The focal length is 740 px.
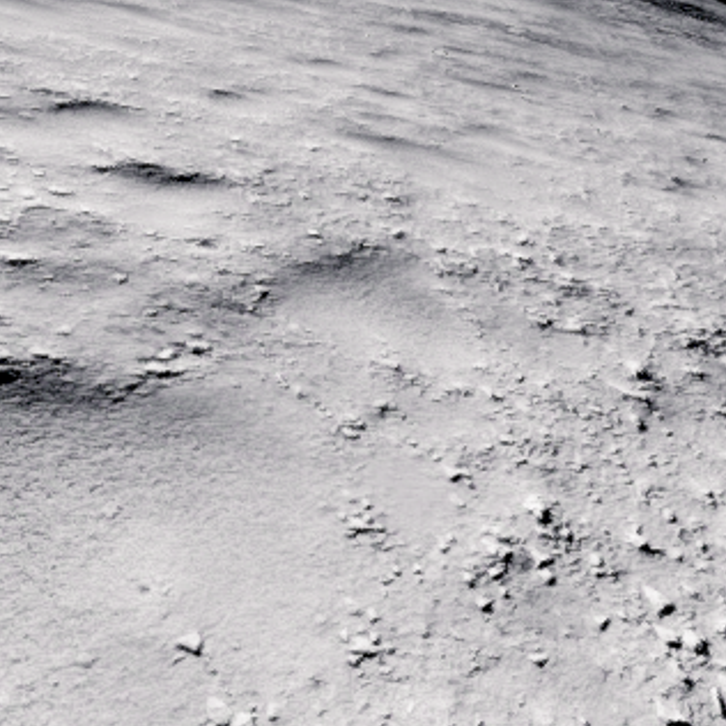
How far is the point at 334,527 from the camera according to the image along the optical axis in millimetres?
2098

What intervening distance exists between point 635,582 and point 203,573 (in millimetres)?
1280

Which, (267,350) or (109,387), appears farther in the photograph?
(267,350)

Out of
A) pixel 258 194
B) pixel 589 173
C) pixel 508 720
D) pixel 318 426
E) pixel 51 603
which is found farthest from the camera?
pixel 589 173

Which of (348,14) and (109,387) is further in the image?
(348,14)

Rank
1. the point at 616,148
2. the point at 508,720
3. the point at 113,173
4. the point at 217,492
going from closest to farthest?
the point at 508,720 < the point at 217,492 < the point at 113,173 < the point at 616,148

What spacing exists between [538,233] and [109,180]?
2.65 m

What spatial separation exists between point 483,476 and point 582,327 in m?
1.49

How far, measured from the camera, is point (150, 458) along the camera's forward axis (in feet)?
6.88

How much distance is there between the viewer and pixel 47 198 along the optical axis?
3.22 meters

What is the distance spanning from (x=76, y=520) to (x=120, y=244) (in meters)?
1.52

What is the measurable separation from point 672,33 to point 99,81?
18.2m

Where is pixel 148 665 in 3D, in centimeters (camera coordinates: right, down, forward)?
(-43, 59, 162)

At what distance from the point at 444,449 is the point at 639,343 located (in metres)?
1.68

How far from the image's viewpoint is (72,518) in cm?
185

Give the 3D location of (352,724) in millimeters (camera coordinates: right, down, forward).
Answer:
(-19, 724, 1649)

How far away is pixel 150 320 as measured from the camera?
2.67 meters

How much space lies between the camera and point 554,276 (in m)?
4.15

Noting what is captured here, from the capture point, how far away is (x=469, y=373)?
302 centimetres

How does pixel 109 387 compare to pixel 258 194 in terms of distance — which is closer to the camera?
pixel 109 387

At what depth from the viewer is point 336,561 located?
2.00m

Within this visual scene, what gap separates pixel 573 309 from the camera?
385 centimetres

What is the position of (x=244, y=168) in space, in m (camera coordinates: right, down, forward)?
(-0.70, -1.16, 4.23)
